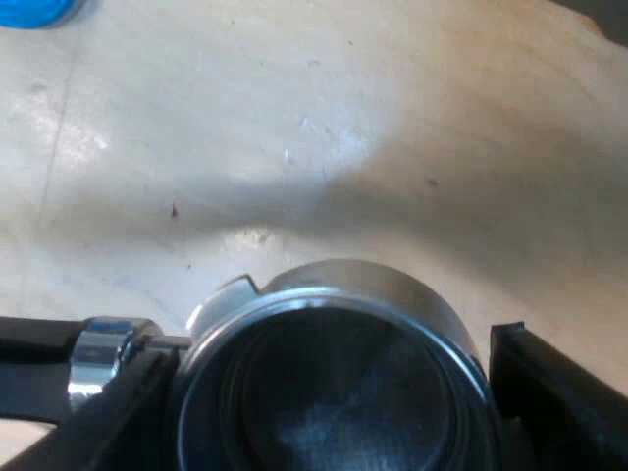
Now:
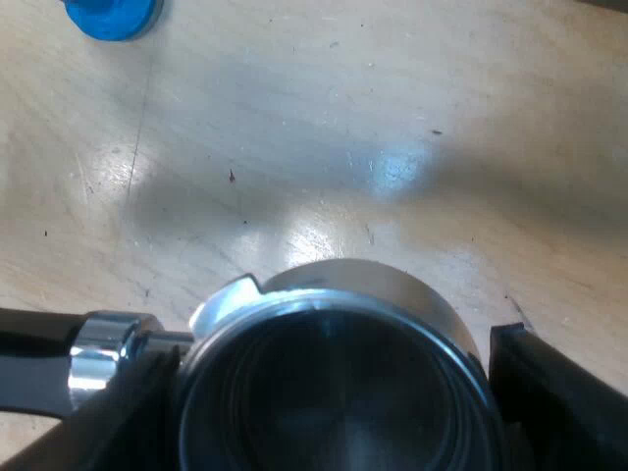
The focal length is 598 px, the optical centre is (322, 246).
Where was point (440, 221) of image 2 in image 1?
[427, 286]
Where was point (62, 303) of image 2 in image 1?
out of view
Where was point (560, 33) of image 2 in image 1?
[592, 80]
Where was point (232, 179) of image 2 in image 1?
[174, 214]
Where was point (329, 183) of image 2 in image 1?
[296, 230]
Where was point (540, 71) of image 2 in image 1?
[562, 122]
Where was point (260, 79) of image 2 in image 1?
[216, 96]
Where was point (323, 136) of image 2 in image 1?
[292, 174]
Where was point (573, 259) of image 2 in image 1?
[577, 342]
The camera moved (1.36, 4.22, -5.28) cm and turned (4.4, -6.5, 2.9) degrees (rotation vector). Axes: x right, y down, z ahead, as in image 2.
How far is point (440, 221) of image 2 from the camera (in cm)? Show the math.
Match in image 1: (427, 286)
Lens distortion: small
With the camera's turn undone = (427, 286) rotated by (-4.4, 6.5, -2.9) degrees = (503, 327)
Disparity in y = 327 - 221 = 106 px
Pixels from centre = 327 - 246 = 81 px
Depth = (focal length * move down - pixels from centre * move ahead) / disparity = (598 * 4.22 - 81 * (-5.28)) / 106 = (2523.56 - (-427.68)) / 106 = 2951.24 / 106 = 27.8 cm
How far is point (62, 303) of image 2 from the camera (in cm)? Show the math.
Match in image 1: out of view, so can't triangulate
Estimated depth ~ 34.1 cm
